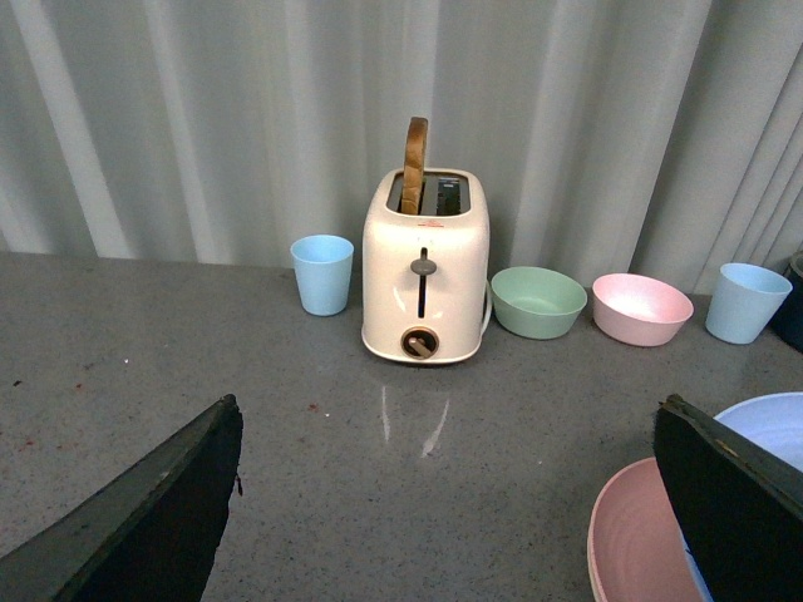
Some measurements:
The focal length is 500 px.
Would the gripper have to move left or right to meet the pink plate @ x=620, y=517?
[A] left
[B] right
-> B
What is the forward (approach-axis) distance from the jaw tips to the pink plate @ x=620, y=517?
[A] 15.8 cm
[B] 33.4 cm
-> A
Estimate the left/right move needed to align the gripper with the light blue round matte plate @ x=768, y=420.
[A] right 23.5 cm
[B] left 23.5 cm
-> A
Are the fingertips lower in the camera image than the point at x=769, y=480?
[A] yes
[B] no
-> B
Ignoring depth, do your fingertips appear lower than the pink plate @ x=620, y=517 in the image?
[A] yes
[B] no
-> B
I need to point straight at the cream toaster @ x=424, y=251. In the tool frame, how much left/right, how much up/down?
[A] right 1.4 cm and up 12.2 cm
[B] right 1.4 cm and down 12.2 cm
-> B
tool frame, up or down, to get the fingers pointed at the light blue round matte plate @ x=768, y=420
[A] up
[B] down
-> B
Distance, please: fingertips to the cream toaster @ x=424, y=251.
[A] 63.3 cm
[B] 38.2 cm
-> B
